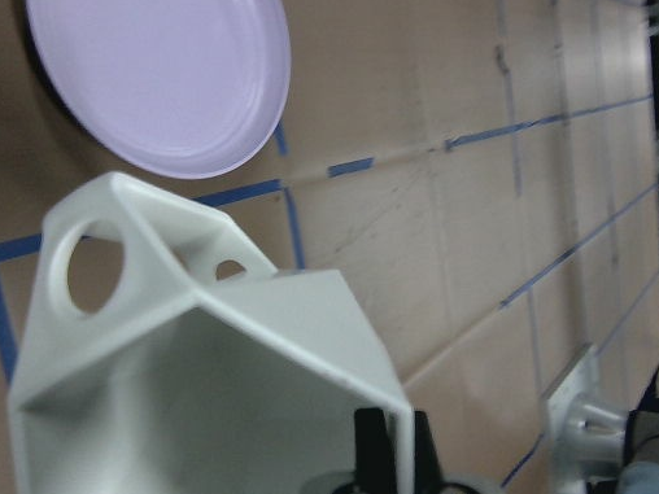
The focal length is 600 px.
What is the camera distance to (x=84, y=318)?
0.155 metres

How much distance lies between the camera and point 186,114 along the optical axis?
41.7cm

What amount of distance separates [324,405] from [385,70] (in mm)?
469

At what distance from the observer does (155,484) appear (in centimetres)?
18.9

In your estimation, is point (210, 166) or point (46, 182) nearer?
point (46, 182)

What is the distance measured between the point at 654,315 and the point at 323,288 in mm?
1652

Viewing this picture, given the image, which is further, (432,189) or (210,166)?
(432,189)

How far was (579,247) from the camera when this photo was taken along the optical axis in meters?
1.097

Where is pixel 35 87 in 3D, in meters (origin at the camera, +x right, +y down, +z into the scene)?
(-0.168, -0.091, 0.346)

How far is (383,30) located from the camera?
0.604 meters

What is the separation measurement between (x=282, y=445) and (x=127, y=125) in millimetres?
253

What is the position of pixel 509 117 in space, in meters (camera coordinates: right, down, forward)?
(0.259, -0.187, 0.849)

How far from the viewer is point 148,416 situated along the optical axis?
0.639 ft

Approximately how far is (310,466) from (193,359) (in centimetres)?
5.3

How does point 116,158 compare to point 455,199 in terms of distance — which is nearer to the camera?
point 116,158

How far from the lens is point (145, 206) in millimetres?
196

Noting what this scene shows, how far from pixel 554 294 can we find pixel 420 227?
44.4 centimetres

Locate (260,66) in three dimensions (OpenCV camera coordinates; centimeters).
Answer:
(-5.4, -13.9, 46.0)

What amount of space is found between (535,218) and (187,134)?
665 mm

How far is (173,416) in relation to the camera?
0.668 feet

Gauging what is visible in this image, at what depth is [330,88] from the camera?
21.42 inches

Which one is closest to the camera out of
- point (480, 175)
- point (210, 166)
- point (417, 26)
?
point (210, 166)

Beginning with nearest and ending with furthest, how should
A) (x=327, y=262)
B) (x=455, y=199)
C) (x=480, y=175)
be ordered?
(x=327, y=262), (x=455, y=199), (x=480, y=175)
